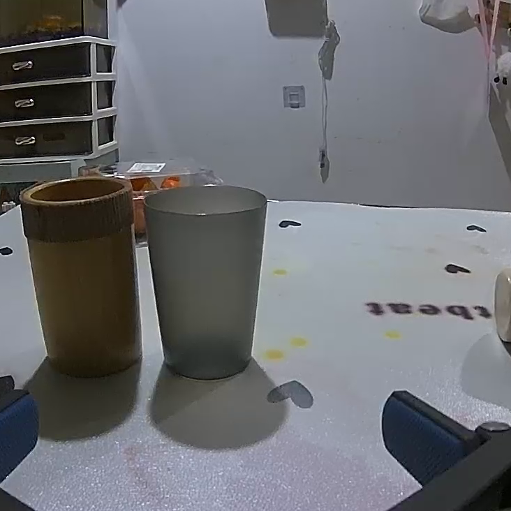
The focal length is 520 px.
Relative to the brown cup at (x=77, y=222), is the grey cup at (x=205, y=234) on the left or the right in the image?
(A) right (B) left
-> (A) right
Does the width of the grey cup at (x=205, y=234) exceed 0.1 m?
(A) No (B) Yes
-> (A) No
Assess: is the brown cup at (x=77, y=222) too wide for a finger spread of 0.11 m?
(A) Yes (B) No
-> (B) No
